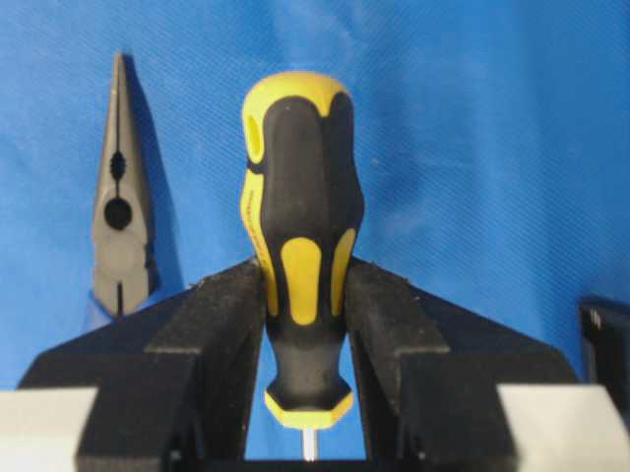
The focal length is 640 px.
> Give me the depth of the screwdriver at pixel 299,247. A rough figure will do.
124 mm
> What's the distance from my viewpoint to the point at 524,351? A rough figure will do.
88 mm
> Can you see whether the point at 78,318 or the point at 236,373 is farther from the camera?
the point at 78,318
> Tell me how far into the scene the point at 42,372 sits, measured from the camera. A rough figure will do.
82 mm
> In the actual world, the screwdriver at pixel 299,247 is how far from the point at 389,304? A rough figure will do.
22 mm
